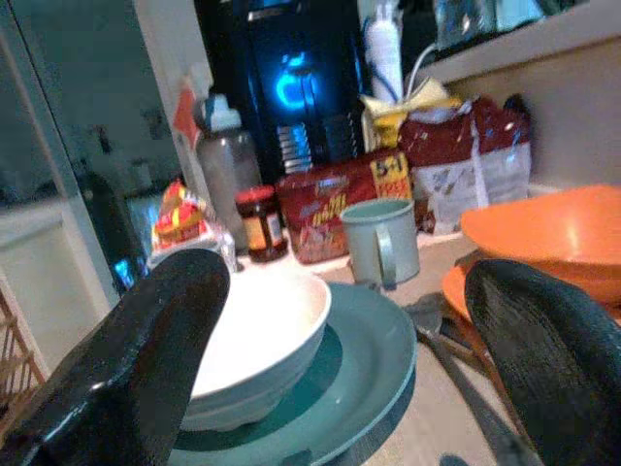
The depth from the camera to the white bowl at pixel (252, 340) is 12 in.
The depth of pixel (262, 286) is 13 in.
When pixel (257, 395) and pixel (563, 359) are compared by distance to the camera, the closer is pixel (563, 359).
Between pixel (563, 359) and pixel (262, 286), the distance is 11 in.
